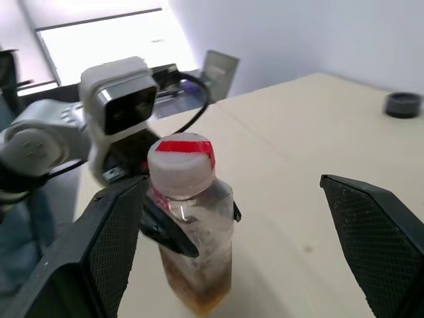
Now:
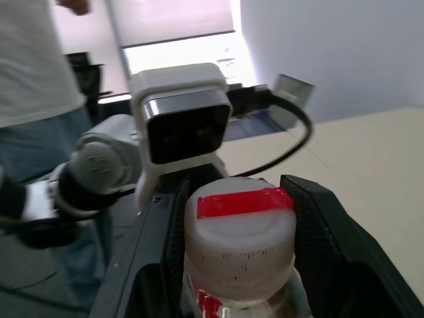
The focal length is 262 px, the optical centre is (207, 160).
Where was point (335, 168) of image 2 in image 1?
[256, 129]
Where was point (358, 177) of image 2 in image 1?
[274, 134]
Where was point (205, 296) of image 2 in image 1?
moved
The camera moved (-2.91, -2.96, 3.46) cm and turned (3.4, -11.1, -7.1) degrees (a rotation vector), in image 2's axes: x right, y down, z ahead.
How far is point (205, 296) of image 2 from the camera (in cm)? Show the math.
In image 1: it moved, so can't triangulate
Depth by eye ≈ 8.8 cm
